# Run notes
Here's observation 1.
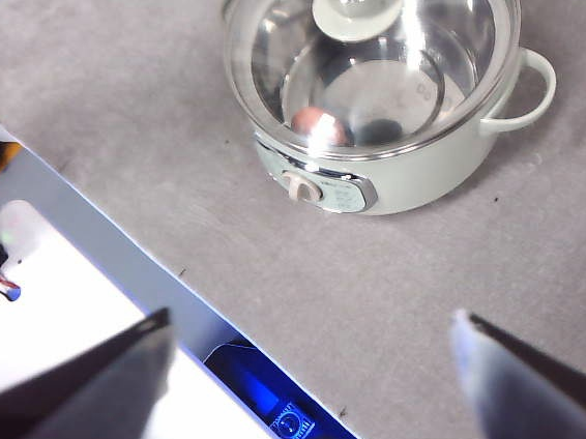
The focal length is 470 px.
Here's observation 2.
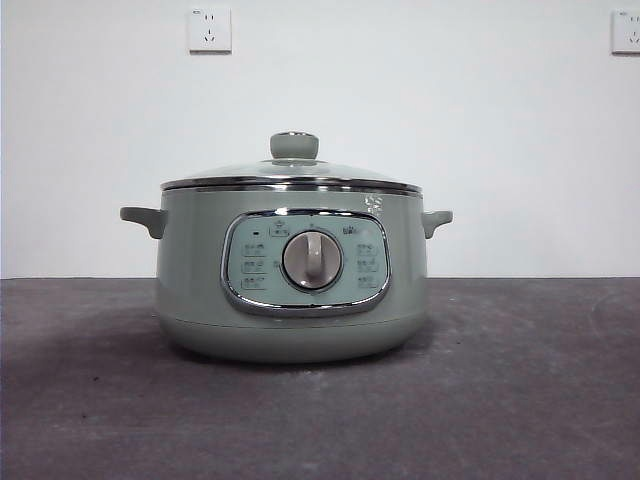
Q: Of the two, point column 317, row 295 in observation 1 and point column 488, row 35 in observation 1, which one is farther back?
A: point column 317, row 295 in observation 1
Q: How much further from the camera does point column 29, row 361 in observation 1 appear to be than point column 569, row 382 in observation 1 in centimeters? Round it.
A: roughly 41 cm
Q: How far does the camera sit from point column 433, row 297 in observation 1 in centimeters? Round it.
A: roughly 43 cm
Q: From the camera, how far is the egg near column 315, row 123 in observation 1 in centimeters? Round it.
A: roughly 46 cm
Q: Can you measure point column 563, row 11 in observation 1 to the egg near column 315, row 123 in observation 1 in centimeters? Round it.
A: roughly 31 cm
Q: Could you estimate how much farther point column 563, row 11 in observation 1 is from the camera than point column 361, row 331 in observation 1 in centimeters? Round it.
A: roughly 7 cm
